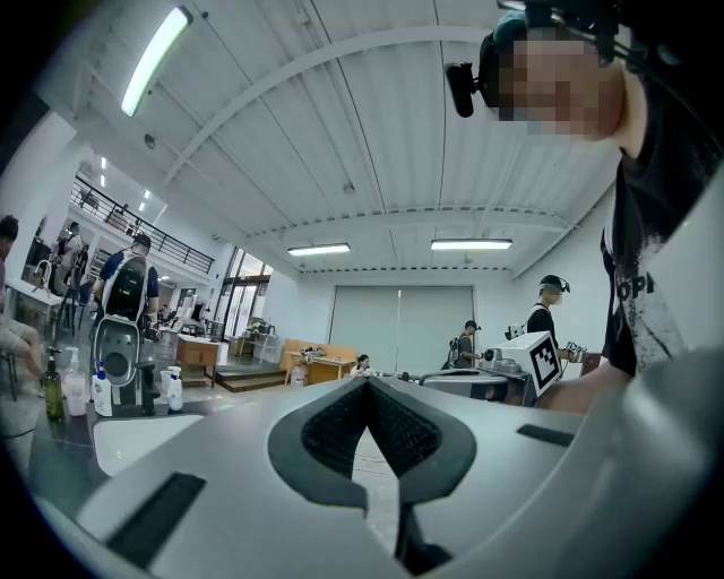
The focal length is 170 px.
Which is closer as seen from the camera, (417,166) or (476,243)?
(417,166)

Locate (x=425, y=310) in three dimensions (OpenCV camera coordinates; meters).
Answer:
(1.441, 0.425, 3.921)

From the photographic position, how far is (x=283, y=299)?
188.66 inches

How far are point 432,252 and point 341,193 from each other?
2.019 m

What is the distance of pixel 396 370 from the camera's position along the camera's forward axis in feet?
12.169

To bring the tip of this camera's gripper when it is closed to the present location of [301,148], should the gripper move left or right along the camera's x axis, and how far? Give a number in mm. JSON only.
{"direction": "left", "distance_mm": 662}

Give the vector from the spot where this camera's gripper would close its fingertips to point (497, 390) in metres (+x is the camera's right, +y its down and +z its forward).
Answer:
(0.144, 0.060, 0.042)

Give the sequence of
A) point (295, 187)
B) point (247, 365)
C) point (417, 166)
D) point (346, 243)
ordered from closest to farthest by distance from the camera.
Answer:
1. point (417, 166)
2. point (295, 187)
3. point (346, 243)
4. point (247, 365)

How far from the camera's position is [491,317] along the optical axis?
3.296 m

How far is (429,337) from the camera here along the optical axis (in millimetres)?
3740

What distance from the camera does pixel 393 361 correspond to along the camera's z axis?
378.3 centimetres

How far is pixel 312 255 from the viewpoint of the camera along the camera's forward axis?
12.333ft

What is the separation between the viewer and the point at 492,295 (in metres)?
3.387

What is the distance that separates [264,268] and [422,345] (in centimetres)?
511.3

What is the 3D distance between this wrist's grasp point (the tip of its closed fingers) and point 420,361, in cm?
404.4

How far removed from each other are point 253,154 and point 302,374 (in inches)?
149.99

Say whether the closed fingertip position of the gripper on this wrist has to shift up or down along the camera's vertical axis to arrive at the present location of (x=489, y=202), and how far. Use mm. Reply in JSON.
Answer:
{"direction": "up", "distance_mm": 1117}

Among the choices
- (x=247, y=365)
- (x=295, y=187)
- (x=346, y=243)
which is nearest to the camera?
(x=295, y=187)

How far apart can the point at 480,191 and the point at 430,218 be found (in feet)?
2.336

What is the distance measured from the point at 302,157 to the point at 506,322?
4.692 meters

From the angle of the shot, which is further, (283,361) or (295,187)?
(283,361)

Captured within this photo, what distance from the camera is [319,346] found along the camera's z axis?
388.1cm

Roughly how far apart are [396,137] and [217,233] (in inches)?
127.85

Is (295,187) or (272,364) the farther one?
(272,364)

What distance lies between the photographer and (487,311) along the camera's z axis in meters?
3.352

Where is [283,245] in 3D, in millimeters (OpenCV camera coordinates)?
(-1736, -993, 3354)

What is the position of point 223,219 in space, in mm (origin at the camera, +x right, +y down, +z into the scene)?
(-2608, -1341, 2470)
